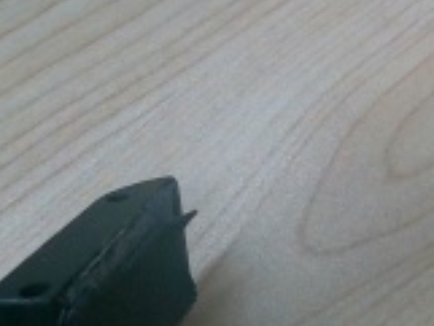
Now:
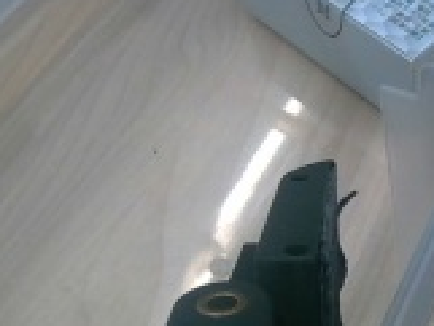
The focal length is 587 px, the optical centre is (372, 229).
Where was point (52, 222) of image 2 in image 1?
out of view
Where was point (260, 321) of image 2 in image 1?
on the gripper
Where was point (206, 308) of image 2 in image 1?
on the gripper
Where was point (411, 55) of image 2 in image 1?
out of view
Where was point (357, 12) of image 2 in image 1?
out of view
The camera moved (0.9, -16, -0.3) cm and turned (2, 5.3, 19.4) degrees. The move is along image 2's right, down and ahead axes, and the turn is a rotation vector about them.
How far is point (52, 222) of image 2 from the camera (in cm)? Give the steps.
Match in image 1: out of view, so can't triangulate
Depth by eye ≈ 19.3 cm
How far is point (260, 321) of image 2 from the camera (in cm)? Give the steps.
Match in image 1: it moves with the camera, so can't triangulate
Depth by eye ≈ 7.4 cm
